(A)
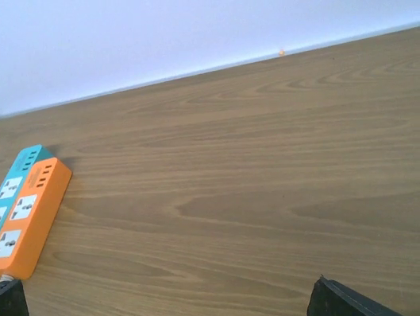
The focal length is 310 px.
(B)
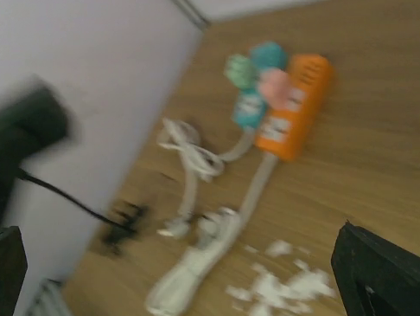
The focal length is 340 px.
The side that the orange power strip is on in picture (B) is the right.
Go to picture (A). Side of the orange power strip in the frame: left.
